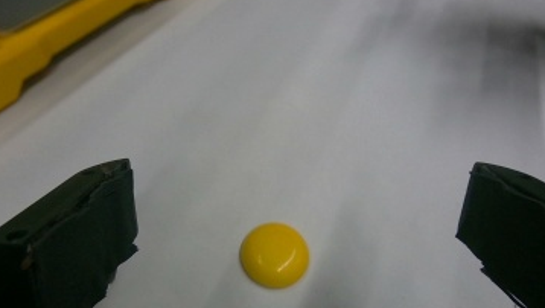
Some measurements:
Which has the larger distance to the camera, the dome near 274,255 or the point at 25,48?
Of the two, the dome near 274,255 and the point at 25,48, the farther is the point at 25,48.
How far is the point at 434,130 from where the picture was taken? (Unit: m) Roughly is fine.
In this image, the depth of the point at 434,130 is roughly 0.21 m.
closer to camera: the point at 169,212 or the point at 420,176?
Between the point at 169,212 and the point at 420,176, the lens is nearest to the point at 169,212.
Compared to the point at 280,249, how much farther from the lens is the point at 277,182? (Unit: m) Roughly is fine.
The point at 277,182 is more remote from the camera than the point at 280,249 by 0.03 m.
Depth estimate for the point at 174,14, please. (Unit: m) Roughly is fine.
The point at 174,14 is at a depth of 0.26 m.
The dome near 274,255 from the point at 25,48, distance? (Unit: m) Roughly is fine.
Between the dome near 274,255 and the point at 25,48, the distance is 0.18 m.
